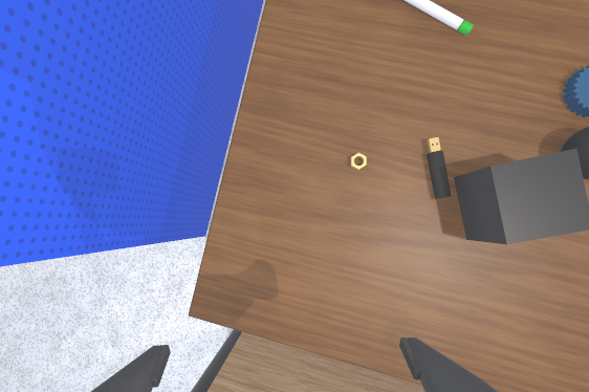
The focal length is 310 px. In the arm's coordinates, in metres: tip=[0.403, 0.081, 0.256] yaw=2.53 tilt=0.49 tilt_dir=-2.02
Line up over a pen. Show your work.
Pen: at (424, 4)
Going straight down, the gripper lands at: (297, 275)
Gap right in the picture ~ 0.120 m
Gap up in the picture ~ 0.234 m
Picture right, in the arm's axes = (cos(yaw), sin(yaw)) = (cos(2.53), sin(2.53)) = (-0.819, 0.574)
Picture up, in the arm's axes = (-sin(yaw), cos(yaw)) = (-0.574, -0.819)
Move = gap right * picture right + gap up * picture up = 0.120 * (-0.819, 0.574) + 0.234 * (-0.574, -0.819) = (-0.233, -0.123) m
New position = tip + move = (0.403, 0.081) + (-0.233, -0.123) = (0.170, -0.042) m
Distance to move = sqrt((-0.233)**2 + (-0.123)**2) = 0.263 m
Lined up before moving (within 0.02 m)? 0.263 >= 0.02, so no
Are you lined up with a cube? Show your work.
Cube: at (524, 199)
Going straight down, the gripper lands at: (297, 275)
Gap right in the picture ~ 0.163 m
Gap up in the picture ~ 0.060 m
Picture right, in the arm's axes = (cos(yaw), sin(yaw)) = (cos(2.53), sin(2.53)) = (-0.819, 0.574)
Picture up, in the arm's axes = (-sin(yaw), cos(yaw)) = (-0.574, -0.819)
Move = gap right * picture right + gap up * picture up = 0.163 * (-0.819, 0.574) + 0.060 * (-0.574, -0.819) = (-0.168, 0.044) m
New position = tip + move = (0.403, 0.081) + (-0.168, 0.044) = (0.235, 0.125) m
Distance to move = sqrt((-0.168)**2 + 0.044**2) = 0.174 m
Lined up (within 0.02 m)? 0.174 >= 0.02, so no
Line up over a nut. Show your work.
Nut: at (360, 156)
Going straight down, the gripper lands at: (297, 275)
Gap right in the picture ~ 0.061 m
Gap up in the picture ~ 0.106 m
Picture right, in the arm's axes = (cos(yaw), sin(yaw)) = (cos(2.53), sin(2.53)) = (-0.819, 0.574)
Picture up, in the arm's axes = (-sin(yaw), cos(yaw)) = (-0.574, -0.819)
Move = gap right * picture right + gap up * picture up = 0.061 * (-0.819, 0.574) + 0.106 * (-0.574, -0.819) = (-0.111, -0.052) m
New position = tip + move = (0.403, 0.081) + (-0.111, -0.052) = (0.292, 0.029) m
Distance to move = sqrt((-0.111)**2 + (-0.052)**2) = 0.123 m
Lined up before moving (within 0.02 m)? 0.123 >= 0.02, so no
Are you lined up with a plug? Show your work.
Plug: at (437, 169)
Going straight down, the gripper lands at: (297, 275)
Gap right in the picture ~ 0.124 m
Gap up in the picture ~ 0.090 m
Picture right, in the arm's axes = (cos(yaw), sin(yaw)) = (cos(2.53), sin(2.53)) = (-0.819, 0.574)
Picture up, in the arm's axes = (-sin(yaw), cos(yaw)) = (-0.574, -0.819)
Move = gap right * picture right + gap up * picture up = 0.124 * (-0.819, 0.574) + 0.090 * (-0.574, -0.819) = (-0.153, -0.003) m
New position = tip + move = (0.403, 0.081) + (-0.153, -0.003) = (0.250, 0.078) m
Distance to move = sqrt((-0.153)**2 + (-0.003)**2) = 0.153 m
Lined up (within 0.02 m)? 0.153 >= 0.02, so no
